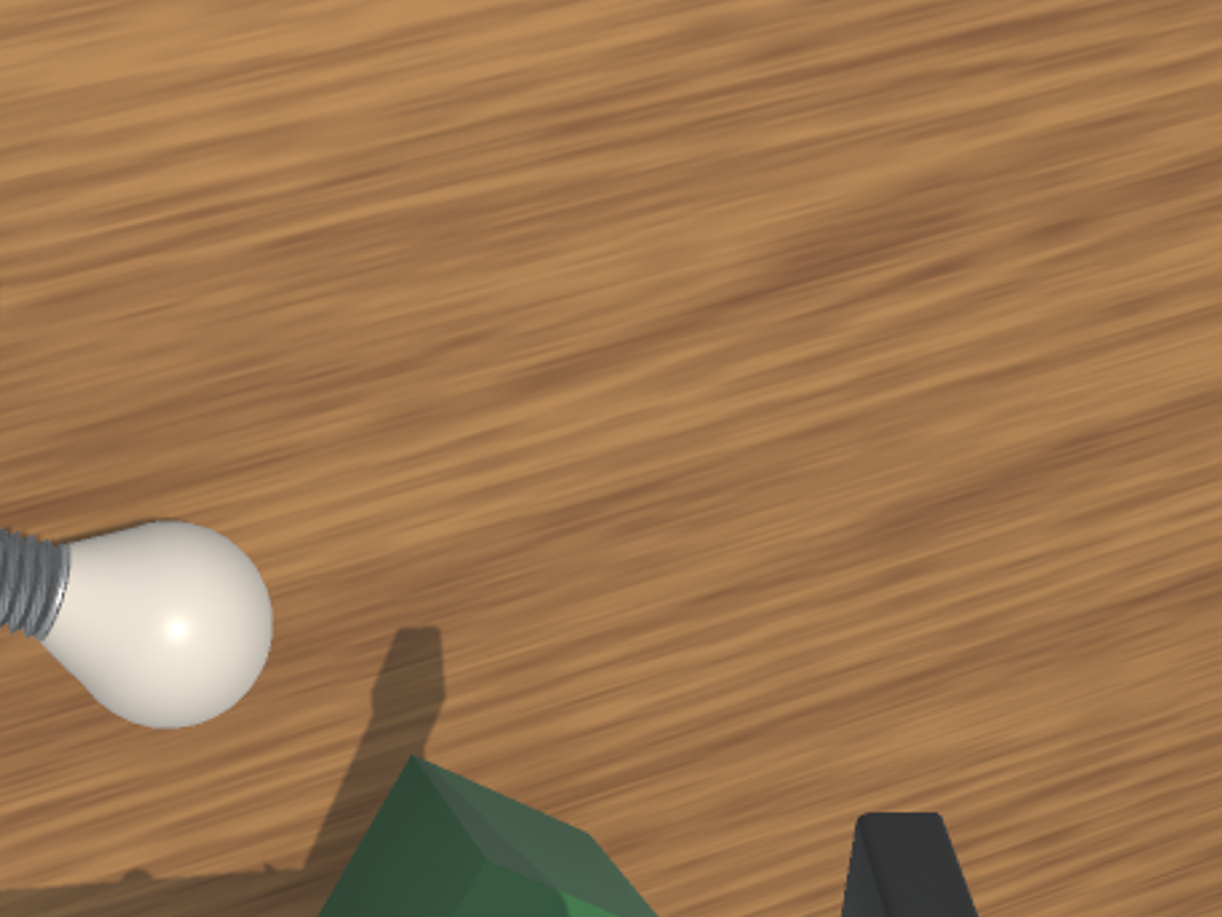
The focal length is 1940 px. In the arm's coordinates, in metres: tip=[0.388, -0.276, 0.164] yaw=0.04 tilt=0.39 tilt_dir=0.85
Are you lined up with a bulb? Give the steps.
Bulb: at (127, 612)
Spot straight below the gripper: (126, 446)
Offset right in the picture ≈ -0.005 m
Offset up in the picture ≈ -0.016 m
Picture right, in the arm's axes = (cos(yaw), sin(yaw)) = (cos(0.04), sin(0.04)) = (0.999, 0.040)
Picture up, in the arm's axes = (-sin(yaw), cos(yaw)) = (-0.040, 0.999)
Move = offset right * picture right + offset up * picture up = -0.005 * (0.999, 0.040) + (-0.016) * (-0.040, 0.999) = (-0.004, -0.016) m
Target = tip + move = (0.388, -0.276) + (-0.004, -0.016) = (0.384, -0.292) m
Distance to move = sqrt((-0.004)^2 + (-0.016)^2) = 0.016 m
Lined up (within 0.02 m)? 0.016 < 0.02, so yes
